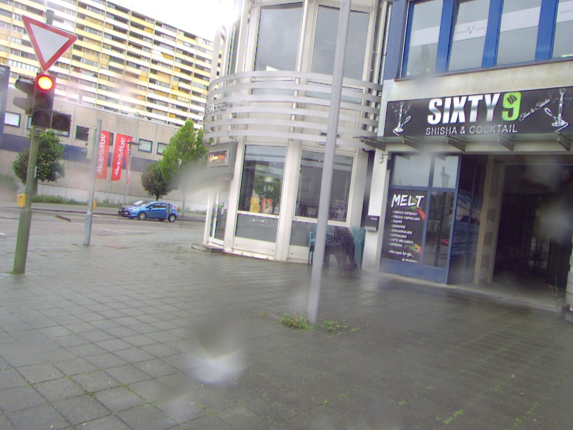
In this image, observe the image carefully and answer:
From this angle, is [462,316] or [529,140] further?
[529,140]

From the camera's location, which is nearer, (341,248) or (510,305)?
(510,305)

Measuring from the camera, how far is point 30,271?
25.5 feet

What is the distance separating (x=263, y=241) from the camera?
42.1 ft

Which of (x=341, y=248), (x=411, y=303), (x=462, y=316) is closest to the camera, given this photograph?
(x=462, y=316)

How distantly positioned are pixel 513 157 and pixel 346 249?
16.1 ft

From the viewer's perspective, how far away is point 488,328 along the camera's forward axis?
6233 millimetres

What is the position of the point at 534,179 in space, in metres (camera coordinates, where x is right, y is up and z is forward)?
(9.31, 1.29, 16.08)

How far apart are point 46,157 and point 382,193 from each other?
4336 centimetres

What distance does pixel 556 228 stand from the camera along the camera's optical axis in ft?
45.5

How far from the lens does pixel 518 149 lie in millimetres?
9262

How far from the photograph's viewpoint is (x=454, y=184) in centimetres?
1044

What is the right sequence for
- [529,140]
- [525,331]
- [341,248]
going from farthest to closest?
[341,248]
[529,140]
[525,331]

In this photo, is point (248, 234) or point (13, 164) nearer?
point (248, 234)

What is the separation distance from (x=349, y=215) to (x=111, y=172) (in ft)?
141

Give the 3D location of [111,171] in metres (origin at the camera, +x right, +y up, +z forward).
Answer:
(-19.03, 4.60, 50.13)

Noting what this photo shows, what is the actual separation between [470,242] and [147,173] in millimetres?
48676

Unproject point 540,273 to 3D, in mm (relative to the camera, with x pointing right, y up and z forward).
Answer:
(9480, -2111, 15940)

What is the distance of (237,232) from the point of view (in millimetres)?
13354

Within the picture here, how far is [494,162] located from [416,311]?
6304 mm

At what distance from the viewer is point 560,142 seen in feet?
28.7

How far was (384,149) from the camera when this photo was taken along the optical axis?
454 inches

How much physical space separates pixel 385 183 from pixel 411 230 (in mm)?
1364
